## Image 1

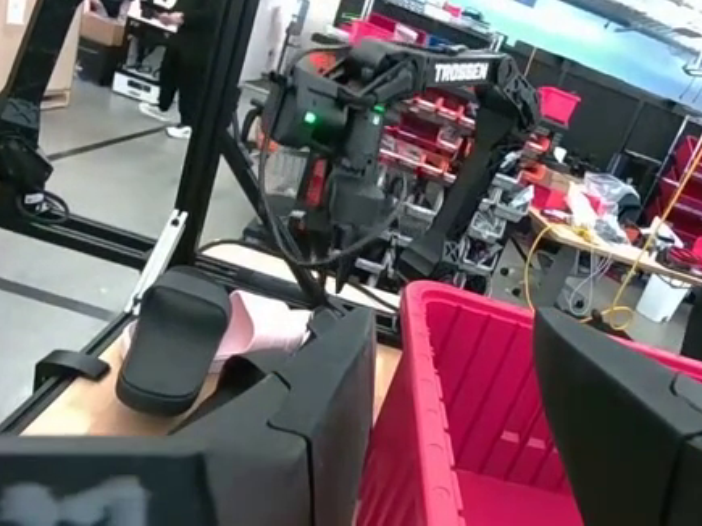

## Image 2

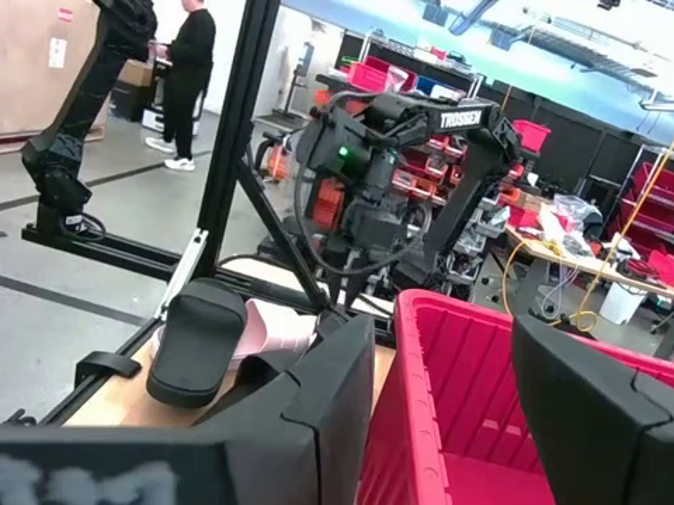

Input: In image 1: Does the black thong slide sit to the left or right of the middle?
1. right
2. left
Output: 2
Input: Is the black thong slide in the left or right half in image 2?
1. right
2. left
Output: 2
